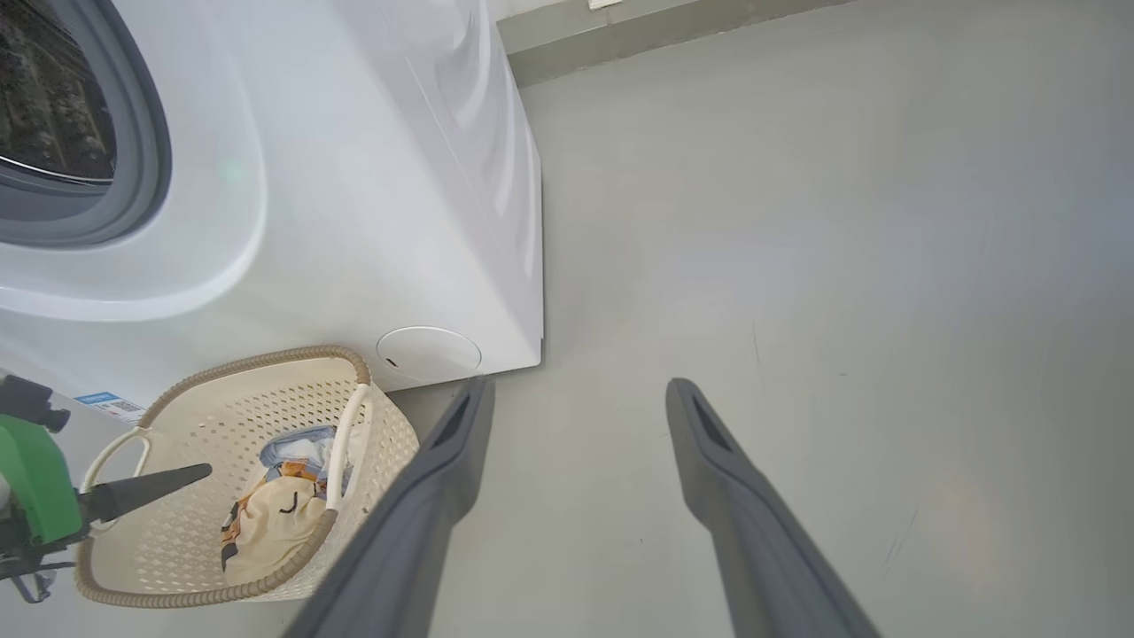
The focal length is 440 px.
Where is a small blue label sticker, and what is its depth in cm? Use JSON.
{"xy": [107, 402], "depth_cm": 51.7}
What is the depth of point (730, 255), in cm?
53.1
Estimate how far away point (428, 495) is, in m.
0.07
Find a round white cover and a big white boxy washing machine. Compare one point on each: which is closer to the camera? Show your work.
Round white cover: at (430, 352), depth ~ 46.8 cm
Big white boxy washing machine: at (354, 222), depth ~ 32.6 cm
Comparison: 32.6 < 46.8
Answer: big white boxy washing machine
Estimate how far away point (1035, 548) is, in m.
0.29
